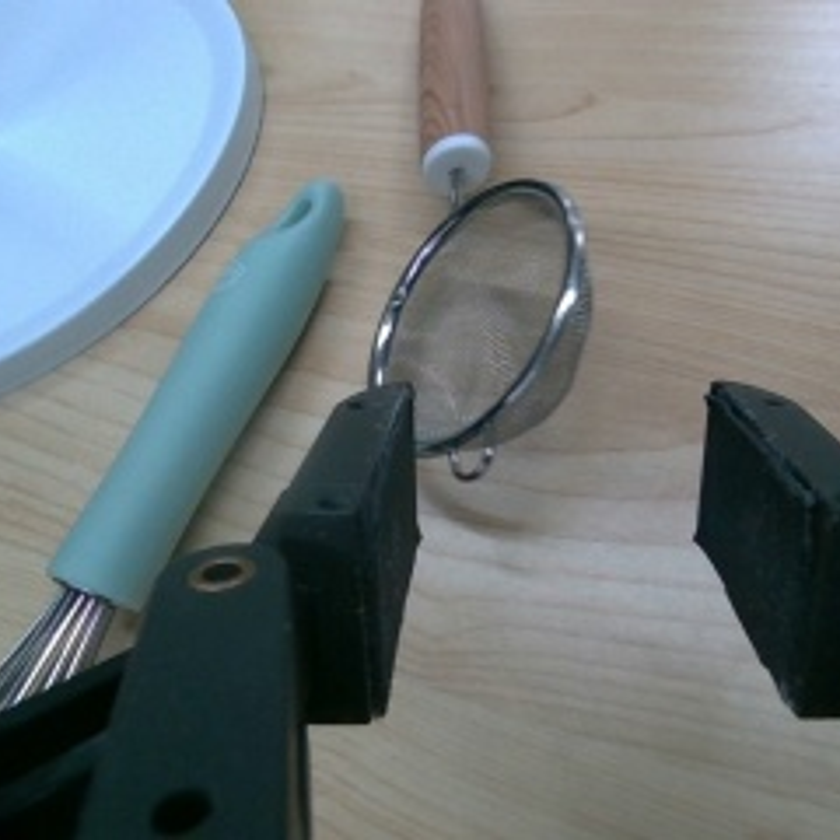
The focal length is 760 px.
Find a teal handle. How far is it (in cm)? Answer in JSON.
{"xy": [127, 530], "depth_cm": 16.9}
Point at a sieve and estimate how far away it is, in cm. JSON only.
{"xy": [484, 323], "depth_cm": 20.4}
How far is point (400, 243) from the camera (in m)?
0.224
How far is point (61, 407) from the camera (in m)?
0.215
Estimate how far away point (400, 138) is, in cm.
24.4
